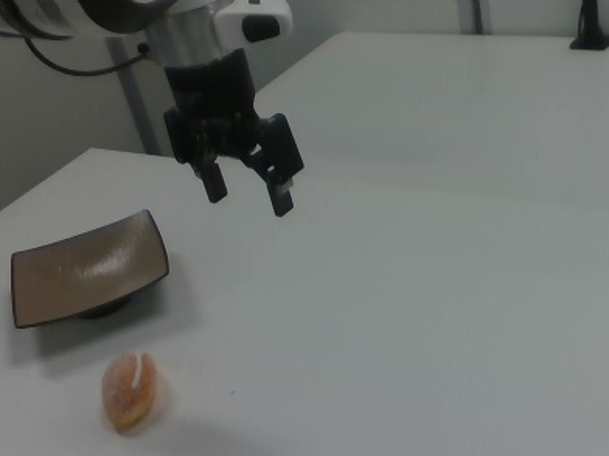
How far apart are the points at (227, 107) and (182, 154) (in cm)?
11.5
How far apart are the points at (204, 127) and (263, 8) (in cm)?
14.1
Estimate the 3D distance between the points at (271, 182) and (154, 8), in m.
0.210
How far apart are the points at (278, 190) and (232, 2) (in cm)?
18.0
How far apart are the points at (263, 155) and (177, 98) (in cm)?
9.5
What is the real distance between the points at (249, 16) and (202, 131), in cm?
13.1
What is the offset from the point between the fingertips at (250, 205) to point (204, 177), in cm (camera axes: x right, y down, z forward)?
-4.7, -2.8, 0.1
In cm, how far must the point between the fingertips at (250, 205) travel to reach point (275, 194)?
5.6
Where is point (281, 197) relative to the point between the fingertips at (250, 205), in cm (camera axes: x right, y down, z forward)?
3.7, -0.6, -4.6
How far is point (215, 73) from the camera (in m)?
0.842
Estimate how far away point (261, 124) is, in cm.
85.8
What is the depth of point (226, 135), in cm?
88.4
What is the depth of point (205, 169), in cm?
95.5
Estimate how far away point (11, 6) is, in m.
0.745
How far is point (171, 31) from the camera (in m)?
0.811
